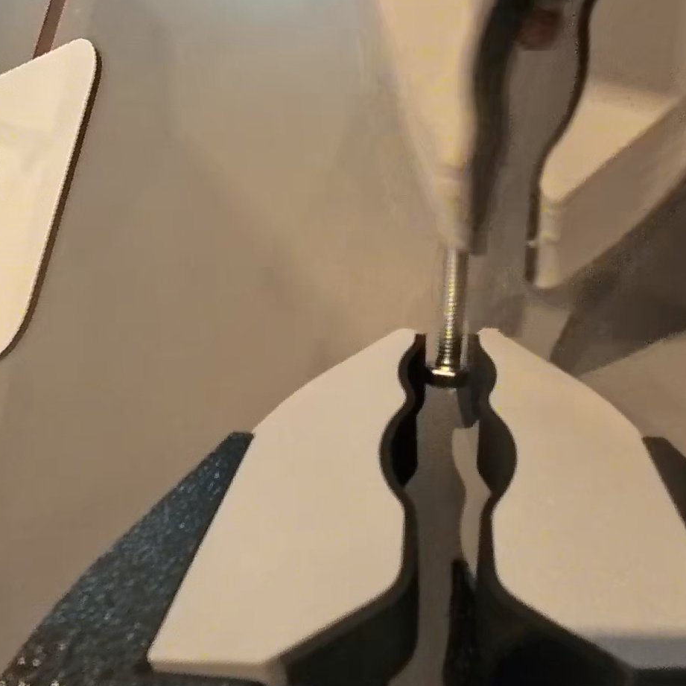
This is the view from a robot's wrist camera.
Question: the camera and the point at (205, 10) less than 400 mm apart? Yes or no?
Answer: yes

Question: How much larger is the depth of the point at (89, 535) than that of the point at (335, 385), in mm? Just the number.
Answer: 120

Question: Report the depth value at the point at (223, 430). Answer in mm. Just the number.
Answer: 198

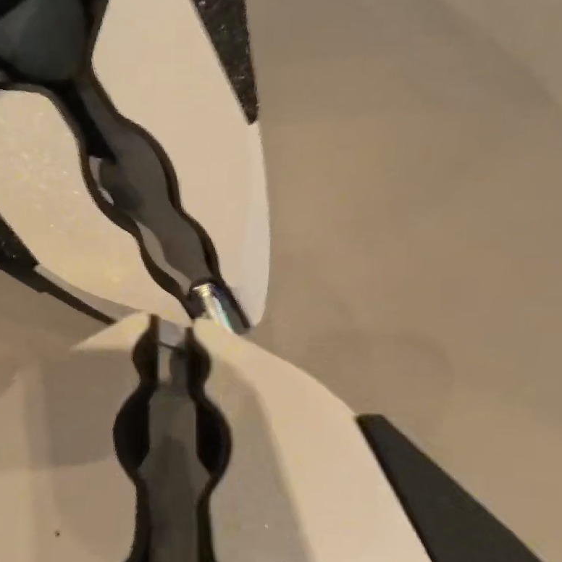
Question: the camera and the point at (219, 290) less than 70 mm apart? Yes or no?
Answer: no

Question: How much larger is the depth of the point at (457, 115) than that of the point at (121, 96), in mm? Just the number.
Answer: 160

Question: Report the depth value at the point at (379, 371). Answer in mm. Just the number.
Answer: 198

